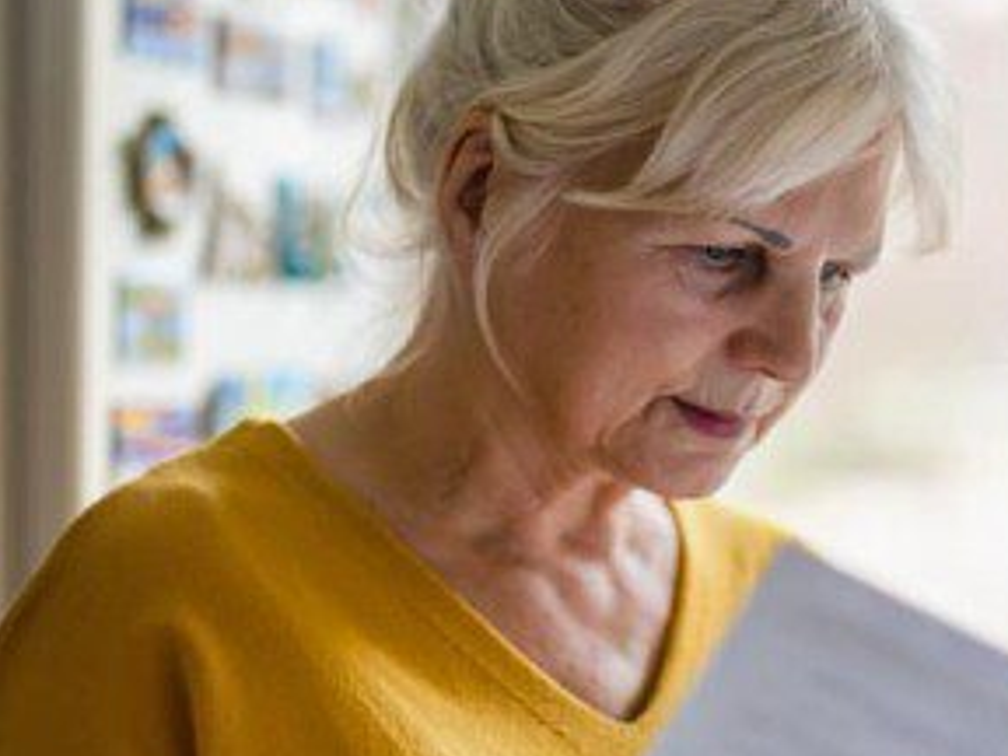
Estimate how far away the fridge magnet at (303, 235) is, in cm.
204.5
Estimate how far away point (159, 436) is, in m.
1.86
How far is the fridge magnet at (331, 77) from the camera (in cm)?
208.4
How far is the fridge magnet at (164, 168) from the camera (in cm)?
185.1
